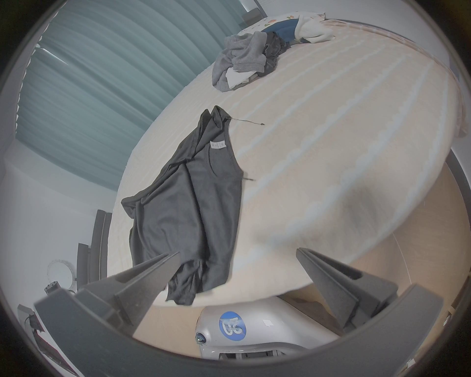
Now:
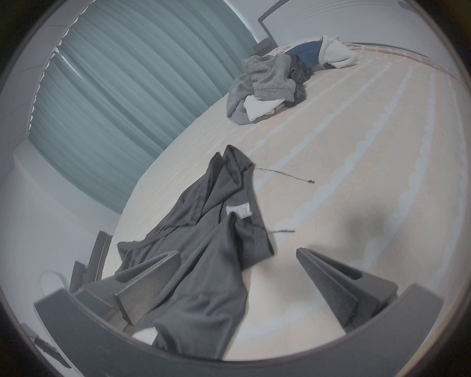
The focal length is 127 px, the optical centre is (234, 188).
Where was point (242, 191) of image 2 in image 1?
[222, 133]
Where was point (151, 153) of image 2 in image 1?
[141, 125]
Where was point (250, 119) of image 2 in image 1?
[230, 87]
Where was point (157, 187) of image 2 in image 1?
[154, 150]
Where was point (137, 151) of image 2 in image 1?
[127, 125]
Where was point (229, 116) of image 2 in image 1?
[214, 85]
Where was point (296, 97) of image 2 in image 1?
[266, 69]
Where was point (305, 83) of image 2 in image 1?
[279, 56]
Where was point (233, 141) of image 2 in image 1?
[218, 103]
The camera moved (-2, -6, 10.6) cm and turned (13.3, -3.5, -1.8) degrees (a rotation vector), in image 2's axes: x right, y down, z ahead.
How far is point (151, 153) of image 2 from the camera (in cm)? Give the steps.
Match in image 1: (141, 125)
Lens distortion: too large to triangulate
Depth by eye ≈ 140.5 cm
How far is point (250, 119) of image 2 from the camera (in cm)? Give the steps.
Match in image 1: (230, 87)
Lens distortion: too large to triangulate
Depth by eye ≈ 28.2 cm
